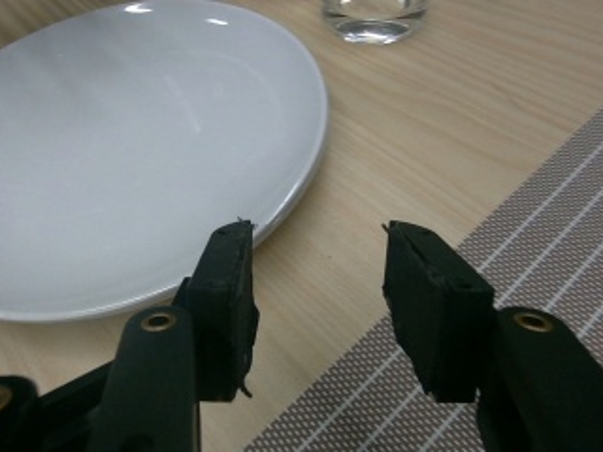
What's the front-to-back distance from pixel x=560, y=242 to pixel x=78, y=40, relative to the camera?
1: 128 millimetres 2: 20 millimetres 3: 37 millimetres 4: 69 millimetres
4
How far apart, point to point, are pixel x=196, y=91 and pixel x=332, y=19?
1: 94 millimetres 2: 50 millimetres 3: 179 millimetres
1
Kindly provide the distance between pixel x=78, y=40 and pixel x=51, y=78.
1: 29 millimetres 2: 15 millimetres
1
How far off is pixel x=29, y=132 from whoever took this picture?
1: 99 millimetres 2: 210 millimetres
2
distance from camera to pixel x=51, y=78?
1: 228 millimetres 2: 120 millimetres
1
